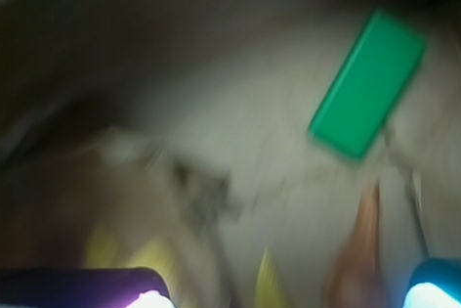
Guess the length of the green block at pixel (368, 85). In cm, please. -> 7.1 cm
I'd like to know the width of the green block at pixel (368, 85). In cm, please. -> 3.3 cm
